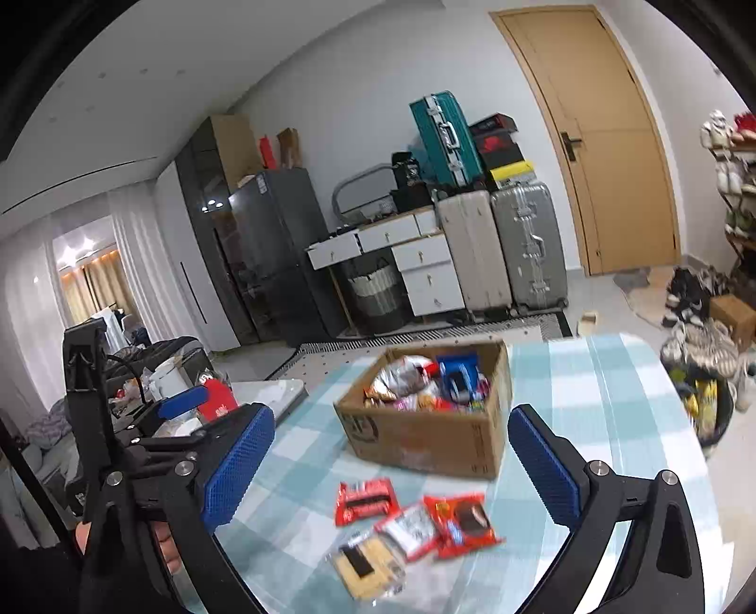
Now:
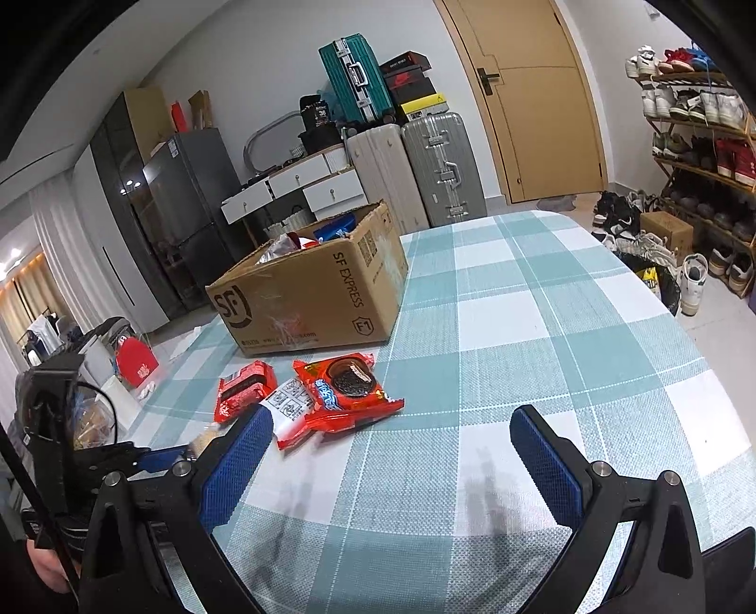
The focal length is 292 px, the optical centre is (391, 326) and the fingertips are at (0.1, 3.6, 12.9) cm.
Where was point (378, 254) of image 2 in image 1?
[500, 407]
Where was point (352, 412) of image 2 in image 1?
[470, 546]
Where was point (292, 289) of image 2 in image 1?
[425, 434]
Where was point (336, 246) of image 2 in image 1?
[477, 420]
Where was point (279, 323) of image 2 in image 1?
[404, 450]
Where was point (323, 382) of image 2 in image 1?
[453, 523]
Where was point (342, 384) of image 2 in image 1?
[467, 527]
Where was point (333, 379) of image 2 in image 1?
[460, 521]
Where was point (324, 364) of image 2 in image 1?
[451, 504]
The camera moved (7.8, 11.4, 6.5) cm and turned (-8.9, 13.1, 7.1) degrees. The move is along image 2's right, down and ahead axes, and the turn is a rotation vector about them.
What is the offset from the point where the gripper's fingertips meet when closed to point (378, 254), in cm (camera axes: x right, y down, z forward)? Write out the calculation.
Match in image 1: (500, 407)
Lens distortion: too large to triangulate
Estimated depth ≈ 30.4 cm
Right of the camera ≈ -1.3 cm
Down from the camera ≈ -7.7 cm
Offset = (right, down, depth) − fingertips = (-1.3, -7.7, 30.4) − (0.1, 3.6, 12.9) = (-1.4, -11.3, 17.5) cm
Would closing now pinch that exact spot? no
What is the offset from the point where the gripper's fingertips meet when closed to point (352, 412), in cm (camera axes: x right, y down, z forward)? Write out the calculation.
Match in image 1: (470, 546)
Lens distortion: too large to triangulate
Estimated depth ≈ 20.5 cm
Right of the camera ≈ -2.8 cm
Down from the camera ≈ 6.3 cm
Offset = (right, down, depth) − fingertips = (-2.8, 6.3, 20.5) − (0.1, 3.6, 12.9) = (-2.9, 2.7, 7.6) cm
Would closing now pinch that exact spot? no
